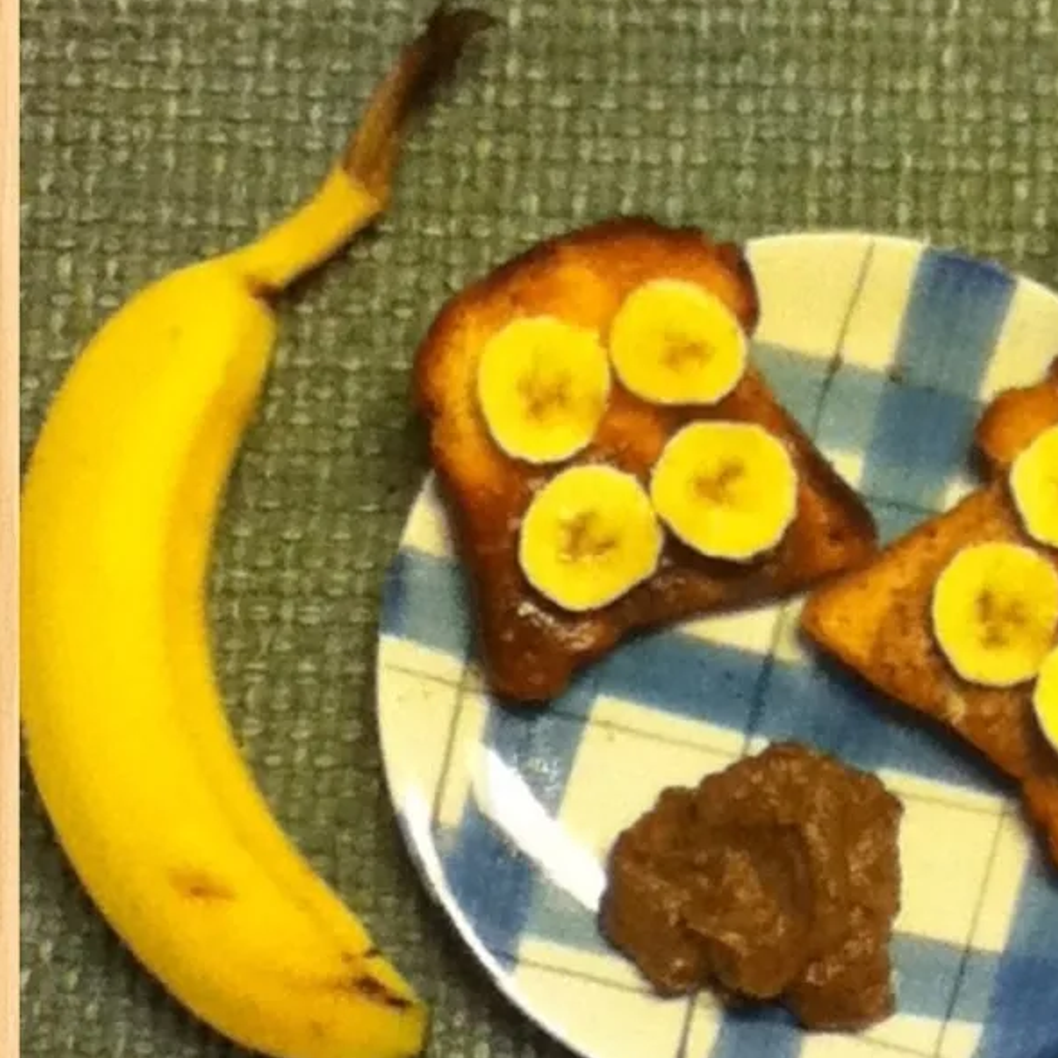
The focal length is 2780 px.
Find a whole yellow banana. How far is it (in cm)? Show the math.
Pixel: (149, 634)
Edges: (193, 1008), (437, 17)
Size in pixels = √((437 − 193)² + (1008 − 17)²) = 1021 px
Physical size ≈ 21.1 cm
Distance from the camera = focal length × physical size / size in pixels = 2780 × 21.1 / 1021 = 57.5 cm
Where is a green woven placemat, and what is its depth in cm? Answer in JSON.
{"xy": [1040, 142], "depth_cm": 60.9}
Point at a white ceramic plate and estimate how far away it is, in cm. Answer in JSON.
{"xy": [758, 687], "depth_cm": 58.9}
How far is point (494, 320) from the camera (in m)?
0.58
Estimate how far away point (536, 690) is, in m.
0.58
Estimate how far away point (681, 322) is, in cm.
57.7
